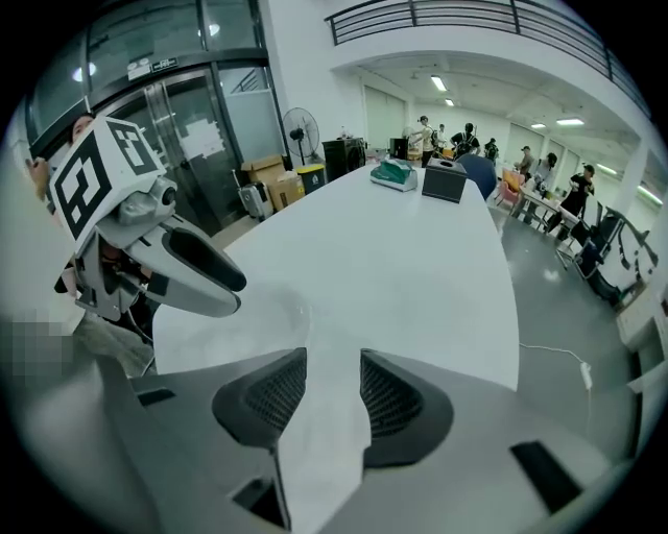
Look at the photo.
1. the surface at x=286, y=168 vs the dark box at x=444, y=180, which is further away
The surface at x=286, y=168.
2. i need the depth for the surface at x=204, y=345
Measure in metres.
Approximately 0.182 metres.
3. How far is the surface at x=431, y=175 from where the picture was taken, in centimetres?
Approximately 37.8 centimetres.
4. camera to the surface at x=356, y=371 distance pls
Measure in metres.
Approximately 0.149 metres.
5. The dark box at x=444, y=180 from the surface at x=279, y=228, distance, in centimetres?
Approximately 48.7 centimetres.
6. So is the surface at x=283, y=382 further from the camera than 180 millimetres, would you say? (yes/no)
No.
